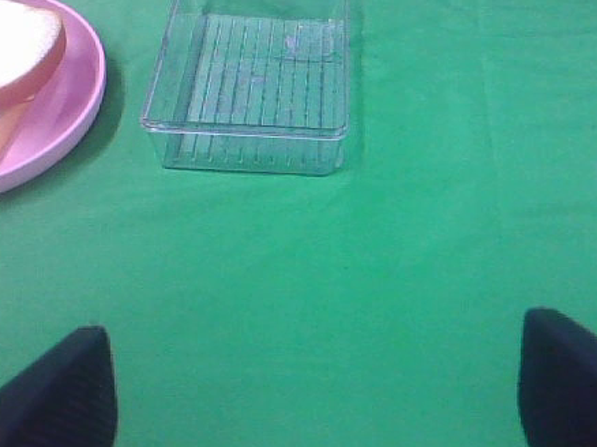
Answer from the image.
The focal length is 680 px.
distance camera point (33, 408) 9.0 centimetres.
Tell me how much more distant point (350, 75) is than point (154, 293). 12.1 centimetres.
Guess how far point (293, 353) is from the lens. 38.6 centimetres.
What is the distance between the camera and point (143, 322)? 39.6 centimetres.
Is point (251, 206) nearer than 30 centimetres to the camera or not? Nope.
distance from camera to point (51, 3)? 52.2 centimetres.
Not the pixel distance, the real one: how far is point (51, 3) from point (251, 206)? 23.6 centimetres.
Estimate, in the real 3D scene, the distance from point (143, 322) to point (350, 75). 25.4 centimetres.
